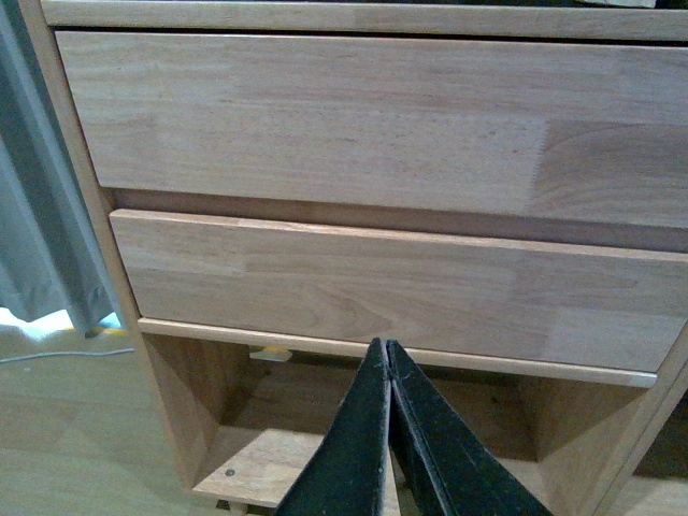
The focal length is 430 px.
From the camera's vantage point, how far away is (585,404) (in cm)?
57.8

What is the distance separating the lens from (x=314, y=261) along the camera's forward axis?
406 mm

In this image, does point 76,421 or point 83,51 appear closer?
point 83,51

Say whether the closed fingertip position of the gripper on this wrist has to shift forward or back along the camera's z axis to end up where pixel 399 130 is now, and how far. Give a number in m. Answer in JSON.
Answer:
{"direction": "forward", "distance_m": 0.228}

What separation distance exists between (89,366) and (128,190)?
866 millimetres

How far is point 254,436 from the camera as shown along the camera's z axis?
2.499 ft

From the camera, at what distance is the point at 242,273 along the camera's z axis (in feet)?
1.40

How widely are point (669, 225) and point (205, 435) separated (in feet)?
2.29

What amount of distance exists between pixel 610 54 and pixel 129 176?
39.2cm

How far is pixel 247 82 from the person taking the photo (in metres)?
0.33

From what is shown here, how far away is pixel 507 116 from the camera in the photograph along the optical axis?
1.026 ft

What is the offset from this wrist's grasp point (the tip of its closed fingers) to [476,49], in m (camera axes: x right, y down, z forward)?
(0.083, -0.169, 0.192)

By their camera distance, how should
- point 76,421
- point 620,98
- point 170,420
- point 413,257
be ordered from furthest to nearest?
point 76,421 → point 170,420 → point 413,257 → point 620,98

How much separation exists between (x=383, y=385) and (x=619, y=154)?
1.062 ft

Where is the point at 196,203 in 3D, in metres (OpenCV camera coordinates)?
(-0.139, -0.057, 0.404)

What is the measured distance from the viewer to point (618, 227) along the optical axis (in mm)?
353

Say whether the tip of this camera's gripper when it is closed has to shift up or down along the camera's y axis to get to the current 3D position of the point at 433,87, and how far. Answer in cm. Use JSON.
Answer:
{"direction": "up", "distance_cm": 14.9}

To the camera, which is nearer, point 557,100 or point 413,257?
point 557,100

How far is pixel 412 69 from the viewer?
30.6cm

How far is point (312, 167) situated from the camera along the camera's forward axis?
0.36m

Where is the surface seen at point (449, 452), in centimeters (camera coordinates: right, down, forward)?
(1.6, 2.9, 6.6)

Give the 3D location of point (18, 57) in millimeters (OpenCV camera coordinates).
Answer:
(-595, -378, 780)

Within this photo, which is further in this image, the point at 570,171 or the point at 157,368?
the point at 157,368

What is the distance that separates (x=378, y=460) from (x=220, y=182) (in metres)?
0.35

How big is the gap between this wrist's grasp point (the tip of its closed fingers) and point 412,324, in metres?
0.33

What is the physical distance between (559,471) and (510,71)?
603 millimetres

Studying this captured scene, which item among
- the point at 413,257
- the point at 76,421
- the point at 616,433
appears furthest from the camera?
the point at 76,421
